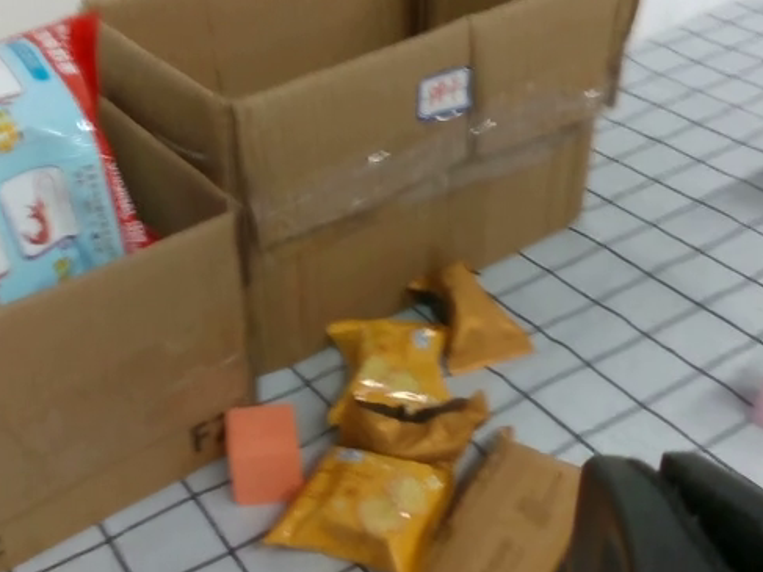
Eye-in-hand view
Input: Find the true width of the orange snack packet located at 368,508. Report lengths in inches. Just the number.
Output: 2.7
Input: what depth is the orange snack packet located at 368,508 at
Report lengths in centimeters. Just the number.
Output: 45.7
